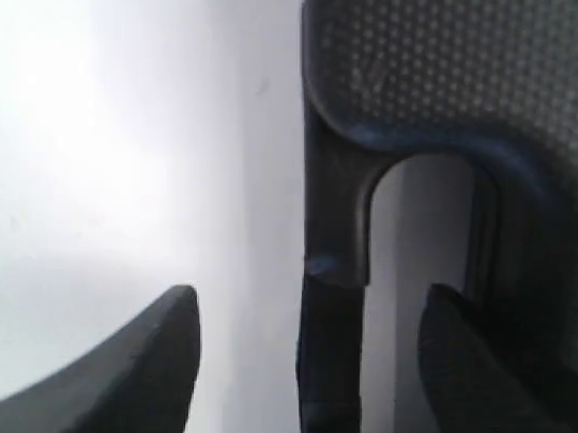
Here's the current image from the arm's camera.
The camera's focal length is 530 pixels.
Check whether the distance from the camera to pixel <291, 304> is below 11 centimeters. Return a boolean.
False
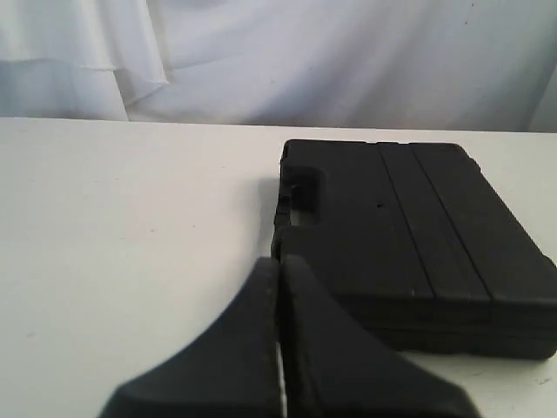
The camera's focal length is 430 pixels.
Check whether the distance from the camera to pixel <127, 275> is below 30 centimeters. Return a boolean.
False
